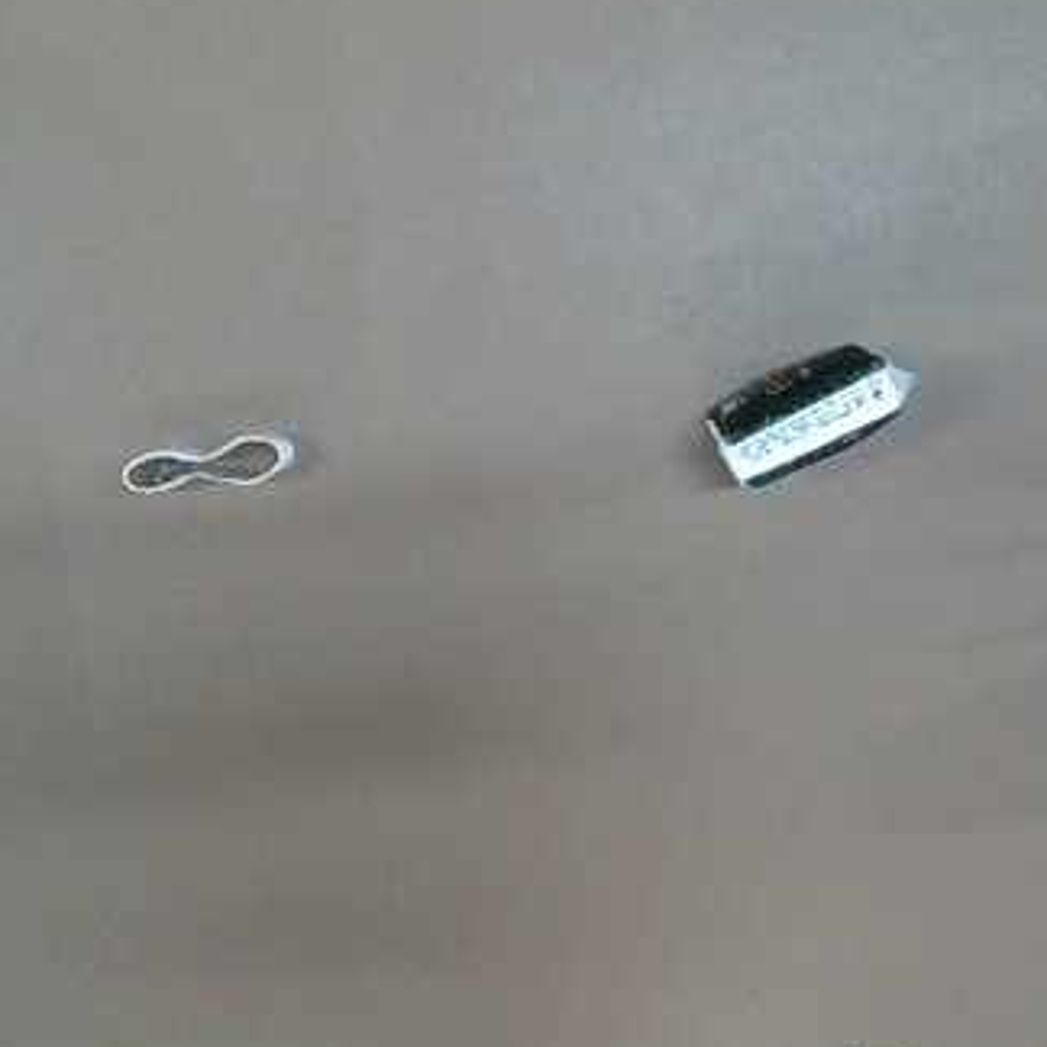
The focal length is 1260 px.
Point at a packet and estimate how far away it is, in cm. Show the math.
Location: (806, 415)
Opposite edges: (719, 449), (904, 371)
Size in the image = √((904 - 719)² + (449 - 371)²) = 201 px
Physical size ≈ 8.2 cm
Distance from the camera = focal length × physical size / size in the image = 1260 × 8.2 / 201 = 51.4 cm
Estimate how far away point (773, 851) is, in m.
0.61
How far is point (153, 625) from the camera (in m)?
0.59
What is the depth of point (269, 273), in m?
0.55
